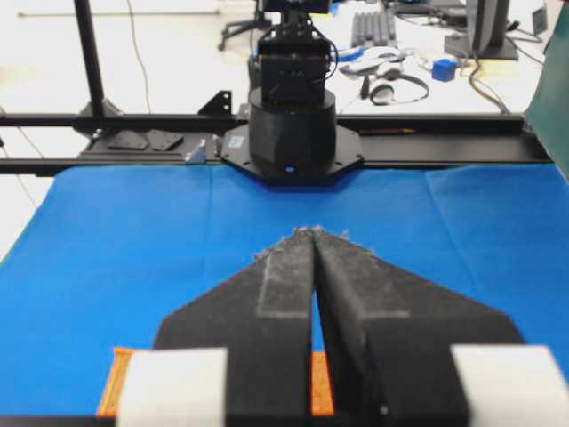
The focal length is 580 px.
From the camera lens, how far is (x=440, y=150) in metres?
0.877

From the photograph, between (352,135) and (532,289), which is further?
(352,135)

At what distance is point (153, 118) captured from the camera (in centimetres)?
94.5

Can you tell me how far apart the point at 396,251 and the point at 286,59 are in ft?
0.853

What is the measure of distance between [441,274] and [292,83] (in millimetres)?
290

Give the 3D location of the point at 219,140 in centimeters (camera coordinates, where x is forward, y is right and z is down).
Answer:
(87.5, -9.4, -12.2)

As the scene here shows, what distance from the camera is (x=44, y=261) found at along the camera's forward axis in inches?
25.33

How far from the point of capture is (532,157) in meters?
0.856

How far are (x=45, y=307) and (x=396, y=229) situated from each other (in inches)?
15.78

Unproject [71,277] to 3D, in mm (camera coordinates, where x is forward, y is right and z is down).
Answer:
(618, -224, 60)

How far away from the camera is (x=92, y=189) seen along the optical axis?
0.782 meters

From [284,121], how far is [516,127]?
1.390ft

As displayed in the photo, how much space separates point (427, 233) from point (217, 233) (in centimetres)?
25.0

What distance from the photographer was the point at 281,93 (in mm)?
723

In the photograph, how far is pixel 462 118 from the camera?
36.56 inches

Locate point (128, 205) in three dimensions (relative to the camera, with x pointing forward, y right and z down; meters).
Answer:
(0.747, -0.197, -0.022)

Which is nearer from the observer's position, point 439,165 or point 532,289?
point 532,289

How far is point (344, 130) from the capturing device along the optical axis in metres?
0.883

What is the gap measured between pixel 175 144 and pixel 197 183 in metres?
0.133

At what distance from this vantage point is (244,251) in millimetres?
659
